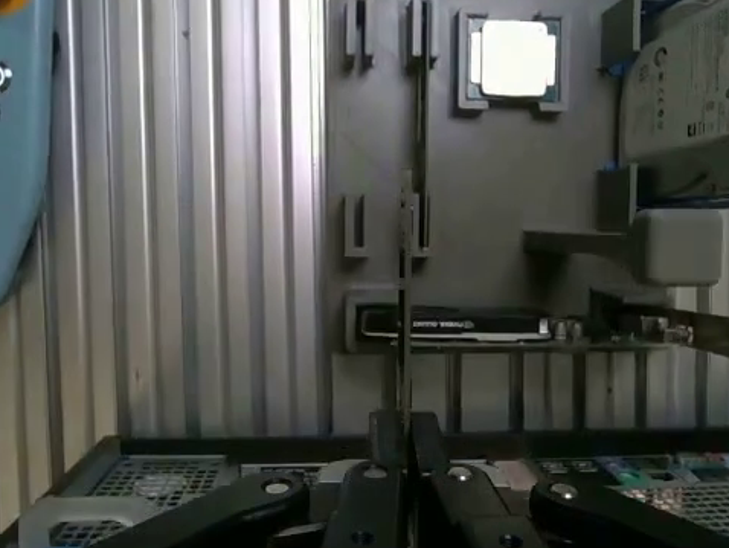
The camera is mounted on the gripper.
(1) Estimate how far from the lens pixel (228, 287) is.
Solution: 35 cm, roughly.
(2) distance camera pixel (70, 330)
Solution: 35 cm or so.
(3) Is pixel (136, 20) at less than 70 cm from the camera? (yes/no)
Solution: yes
(4) Is distance camera to pixel (301, 52) smaller than 20 cm? (yes/no)
Solution: no
(5) What depth would a depth sensor at the camera report for pixel (199, 41)?
Solution: I'd estimate 34 cm.
